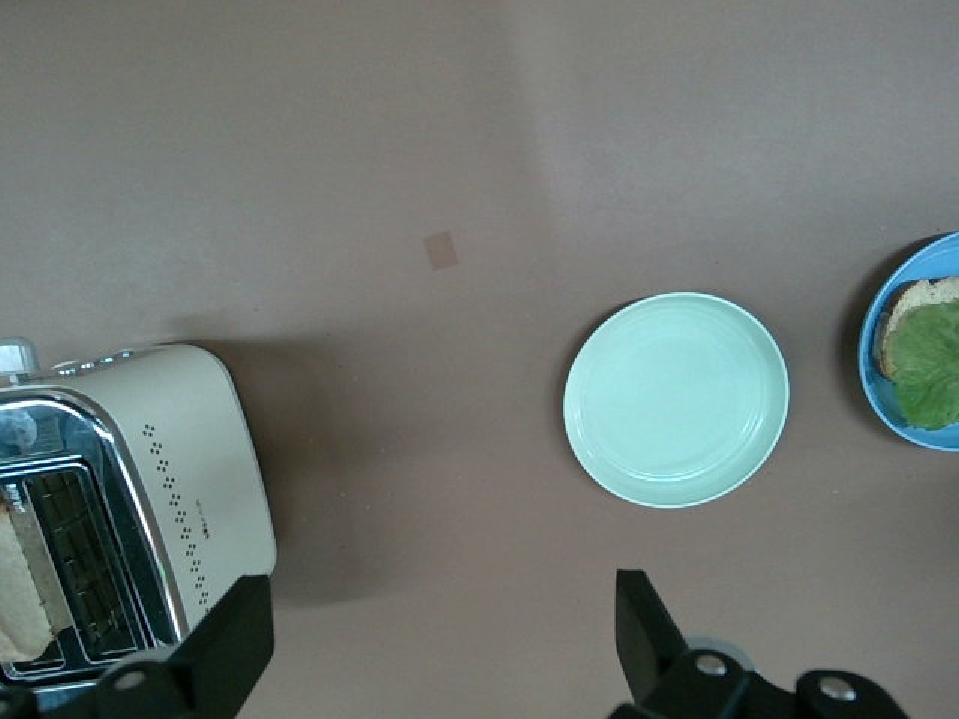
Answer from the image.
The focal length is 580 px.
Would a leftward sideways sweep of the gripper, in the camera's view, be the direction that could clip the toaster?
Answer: yes
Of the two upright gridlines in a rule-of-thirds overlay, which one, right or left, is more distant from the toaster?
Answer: right
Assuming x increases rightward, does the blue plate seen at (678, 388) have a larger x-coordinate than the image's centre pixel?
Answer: yes
